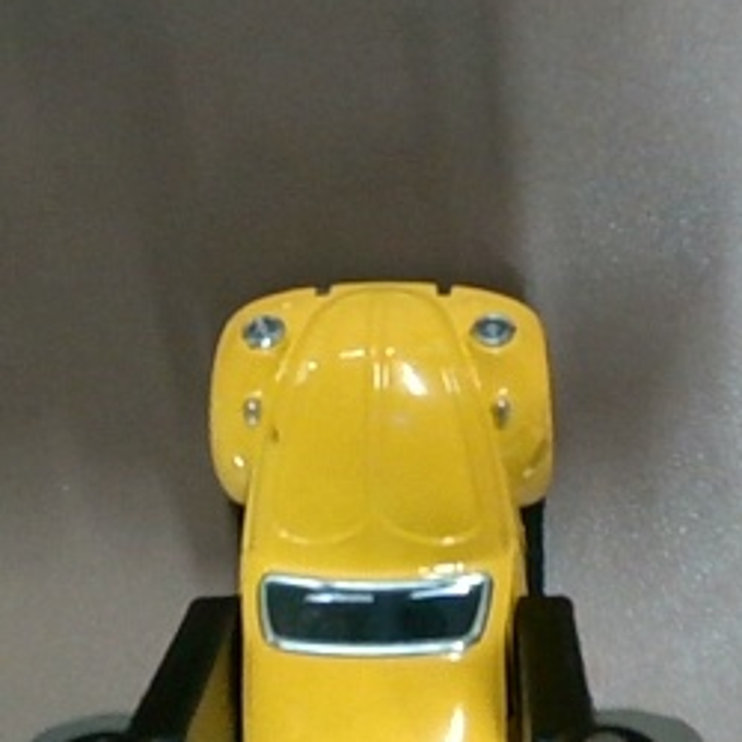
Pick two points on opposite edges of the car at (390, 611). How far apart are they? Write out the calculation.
True span ≈ 3.3 cm
Opposite edges: (241, 611), (511, 611)
Span in pixels = 511 - 241 = 270 px
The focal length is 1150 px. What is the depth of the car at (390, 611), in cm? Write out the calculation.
Depth = focal length · true span / span in pixels = 1150 · 3.3 / 270 = 14.1 cm
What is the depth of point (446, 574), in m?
0.137
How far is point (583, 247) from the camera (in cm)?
16.8
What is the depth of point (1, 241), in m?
0.170
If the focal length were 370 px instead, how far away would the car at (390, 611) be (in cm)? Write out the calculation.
Depth = focal length · true span / span in pixels = 370 · 3.3 / 270 = 4.5 cm
